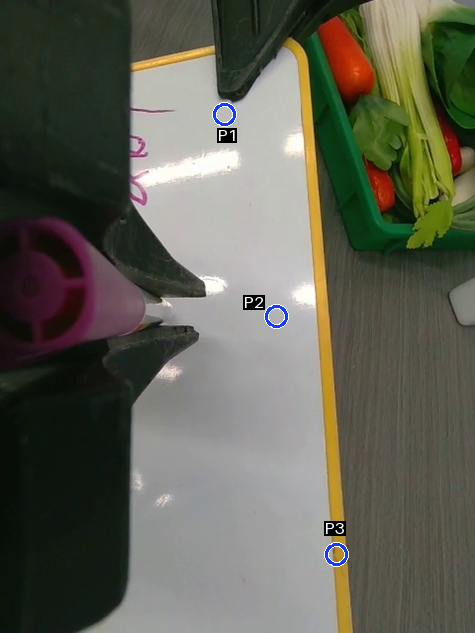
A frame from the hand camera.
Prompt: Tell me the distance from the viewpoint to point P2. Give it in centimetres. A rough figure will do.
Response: The depth is 19 centimetres.

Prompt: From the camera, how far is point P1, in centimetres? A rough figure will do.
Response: 23 centimetres or so.

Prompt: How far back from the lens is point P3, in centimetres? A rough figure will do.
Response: Around 16 centimetres.

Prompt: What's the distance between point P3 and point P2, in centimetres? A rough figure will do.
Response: It comes to 11 centimetres.

